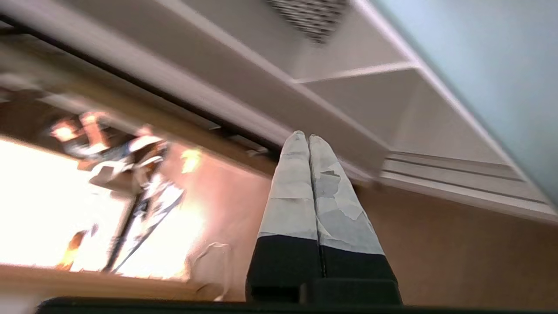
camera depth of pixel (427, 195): 0.805m.
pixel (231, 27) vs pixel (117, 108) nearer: Pixel (231, 27).
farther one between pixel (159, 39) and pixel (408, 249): Pixel (408, 249).
